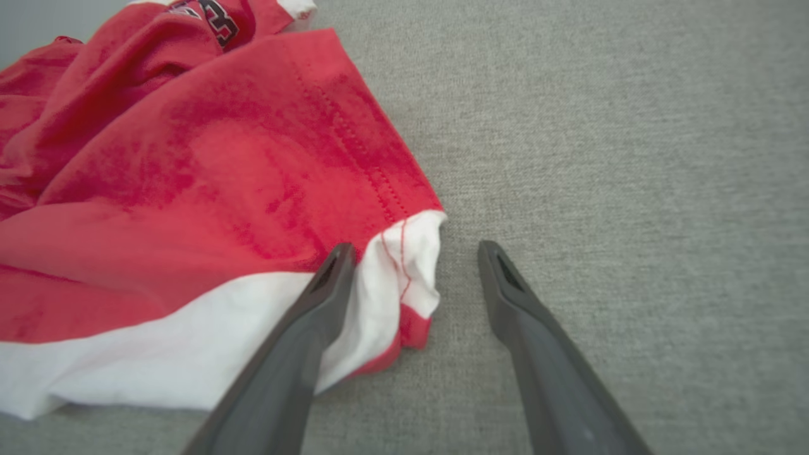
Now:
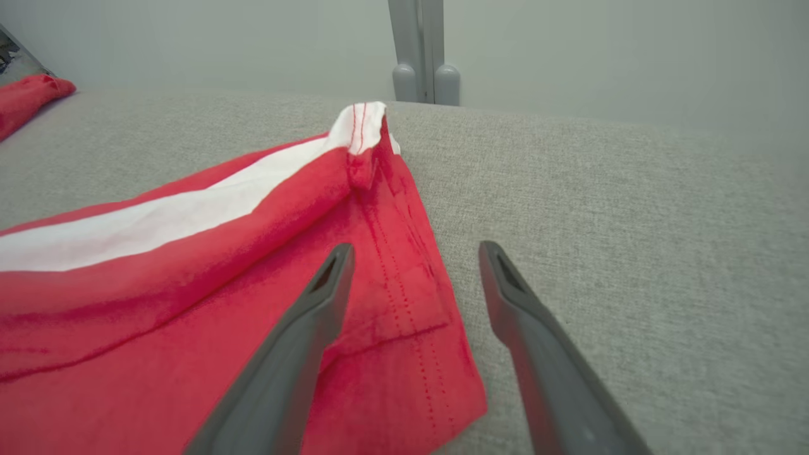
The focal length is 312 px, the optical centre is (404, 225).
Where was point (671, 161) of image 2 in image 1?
out of view
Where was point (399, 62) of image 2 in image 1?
out of view
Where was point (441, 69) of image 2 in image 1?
out of view
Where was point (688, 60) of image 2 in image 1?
out of view
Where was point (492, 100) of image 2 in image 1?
out of view
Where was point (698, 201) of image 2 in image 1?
out of view
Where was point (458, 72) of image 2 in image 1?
out of view
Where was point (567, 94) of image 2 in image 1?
out of view
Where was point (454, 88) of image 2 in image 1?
out of view
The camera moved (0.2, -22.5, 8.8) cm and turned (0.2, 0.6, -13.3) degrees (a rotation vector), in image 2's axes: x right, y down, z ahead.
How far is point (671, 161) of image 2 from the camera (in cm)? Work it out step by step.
Same point in image 1: out of view, so can't triangulate
Depth by eye ≈ 18.9 cm
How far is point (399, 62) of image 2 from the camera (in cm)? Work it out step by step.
Same point in image 1: out of view, so can't triangulate
Depth by eye ≈ 48.6 cm
